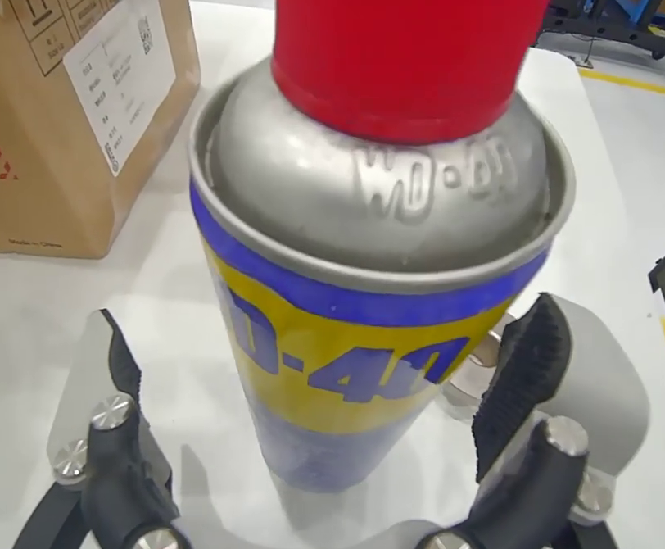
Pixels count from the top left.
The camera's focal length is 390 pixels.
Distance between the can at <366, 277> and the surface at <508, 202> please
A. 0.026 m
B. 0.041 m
A.
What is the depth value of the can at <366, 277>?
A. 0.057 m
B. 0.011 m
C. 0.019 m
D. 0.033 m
A.
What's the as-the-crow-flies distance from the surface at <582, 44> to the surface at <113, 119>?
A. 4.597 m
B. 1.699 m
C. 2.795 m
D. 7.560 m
C.
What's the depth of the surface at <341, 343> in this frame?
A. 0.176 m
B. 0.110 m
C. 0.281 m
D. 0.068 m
D.
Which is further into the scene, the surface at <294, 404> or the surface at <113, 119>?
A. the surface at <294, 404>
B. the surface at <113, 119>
B.
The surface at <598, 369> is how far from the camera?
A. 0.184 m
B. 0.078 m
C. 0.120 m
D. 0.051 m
B.
